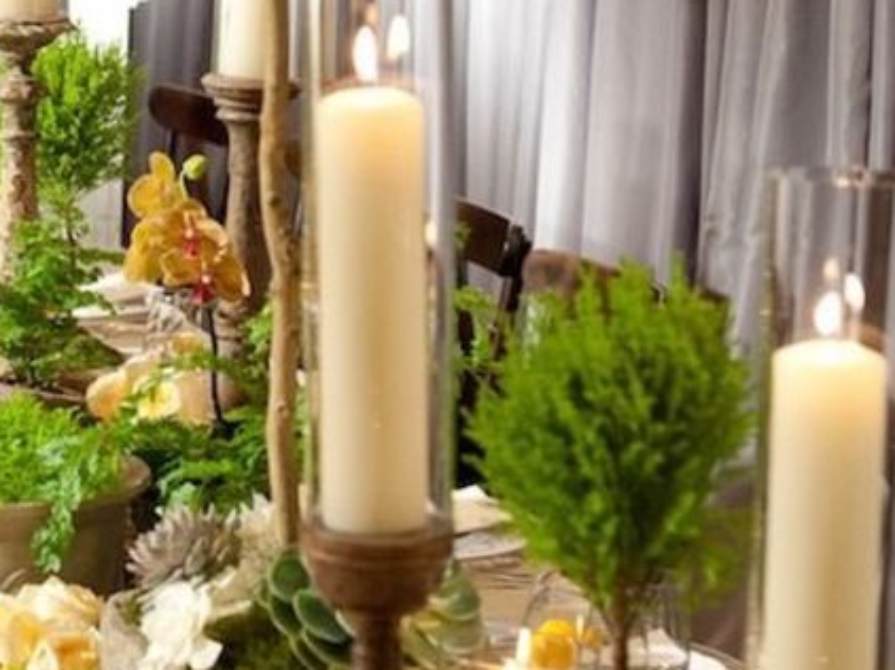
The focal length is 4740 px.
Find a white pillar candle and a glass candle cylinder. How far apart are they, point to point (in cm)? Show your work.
White pillar candle: at (370, 310), depth ~ 228.7 cm
Glass candle cylinder: at (378, 225), depth ~ 228.2 cm
Difference across the image ~ 4.2 cm
Depth difference = 228.7 - 228.2 = 0.5 cm
Distance = sqrt(difference across the image**2 + depth difference**2) = sqrt(4.2**2 + 0.5**2) = 4.2 cm
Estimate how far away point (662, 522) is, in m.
2.317
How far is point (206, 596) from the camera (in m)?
2.683
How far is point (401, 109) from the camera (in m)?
2.269
